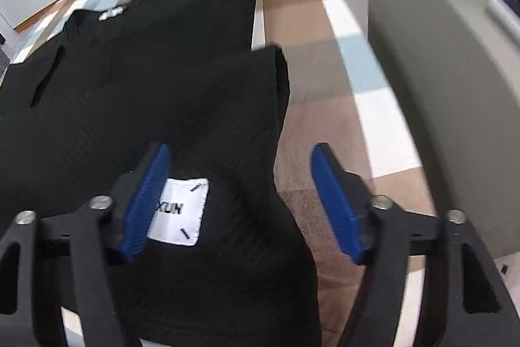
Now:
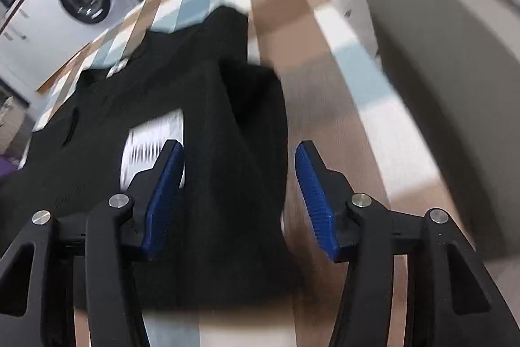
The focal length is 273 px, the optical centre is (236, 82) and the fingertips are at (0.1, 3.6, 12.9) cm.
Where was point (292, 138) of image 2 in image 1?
[290, 108]
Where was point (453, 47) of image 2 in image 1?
[447, 59]
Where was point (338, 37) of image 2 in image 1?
[344, 27]
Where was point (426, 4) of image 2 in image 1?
[431, 17]
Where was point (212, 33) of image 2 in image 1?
out of view
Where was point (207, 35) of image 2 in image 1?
out of view
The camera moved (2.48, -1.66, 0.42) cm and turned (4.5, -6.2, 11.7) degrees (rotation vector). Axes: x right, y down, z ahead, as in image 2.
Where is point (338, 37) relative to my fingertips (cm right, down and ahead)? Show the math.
Match in image 1: (344, 27)
Lens distortion: small
Corrected for the turn = (344, 27) rotated by (-4.5, 6.2, -11.7) degrees = (366, 22)
Shift in x = 366 − 338 = 28 px
Pixels from centre = 366 − 236 = 130 px
Depth = (focal length × move right − pixels from centre × move ahead) / shift = (273 × 2.48 − 130 × 0.42) / 28 = (677.04 − 54.6) / 28 = 622.44 / 28 = 22.2 cm
Right of the camera ≈ 8.8 cm
Down from the camera ≈ -3.9 cm
Offset = (right, down, depth) − fingertips = (8.8, -3.9, 22.2) − (0.1, 3.6, 12.9) = (8.7, -7.5, 9.3) cm
Between the fingers? no
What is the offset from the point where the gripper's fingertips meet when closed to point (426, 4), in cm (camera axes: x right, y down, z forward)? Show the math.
Match in image 1: (431, 17)
Lens distortion: too large to triangulate
Estimated depth ≈ 17.0 cm
Right of the camera ≈ 14.9 cm
Down from the camera ≈ -6.1 cm
Offset = (right, down, depth) − fingertips = (14.9, -6.1, 17.0) − (0.1, 3.6, 12.9) = (14.8, -9.7, 4.1) cm
Between the fingers? no
